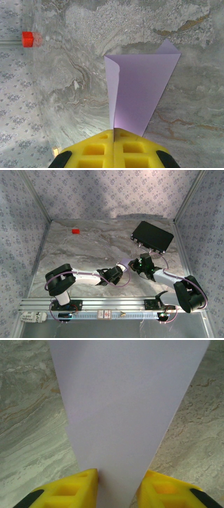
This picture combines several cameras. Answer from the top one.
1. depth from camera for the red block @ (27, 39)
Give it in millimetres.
482 mm.
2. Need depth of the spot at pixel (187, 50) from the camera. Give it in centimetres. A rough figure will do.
10 cm.
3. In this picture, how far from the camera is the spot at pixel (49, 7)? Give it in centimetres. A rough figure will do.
30 cm.
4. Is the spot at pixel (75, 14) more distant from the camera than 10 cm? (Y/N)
Y.
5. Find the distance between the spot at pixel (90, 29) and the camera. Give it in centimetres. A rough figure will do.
19 cm.
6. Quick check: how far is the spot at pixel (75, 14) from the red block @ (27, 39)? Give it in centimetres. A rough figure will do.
37 cm.
